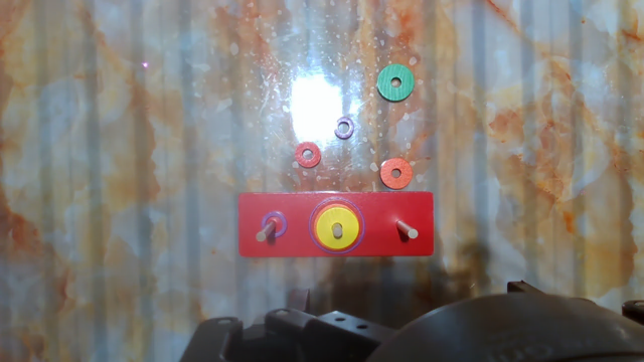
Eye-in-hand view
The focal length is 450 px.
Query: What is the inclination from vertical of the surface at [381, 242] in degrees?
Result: 87
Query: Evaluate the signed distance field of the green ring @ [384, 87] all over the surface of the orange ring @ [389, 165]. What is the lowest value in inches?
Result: 2.1
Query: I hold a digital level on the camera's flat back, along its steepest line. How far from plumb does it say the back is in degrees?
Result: 88
